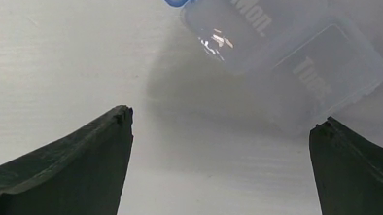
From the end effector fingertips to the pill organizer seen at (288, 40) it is 4.1 centimeters.
